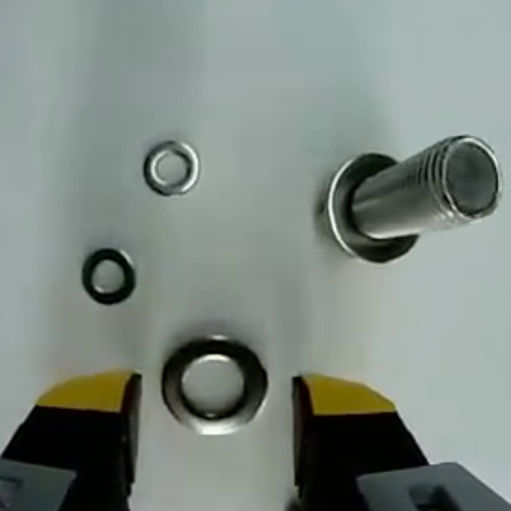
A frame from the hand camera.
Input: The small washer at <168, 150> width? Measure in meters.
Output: 0.019 m
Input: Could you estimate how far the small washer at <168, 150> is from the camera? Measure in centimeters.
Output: 13.5 cm
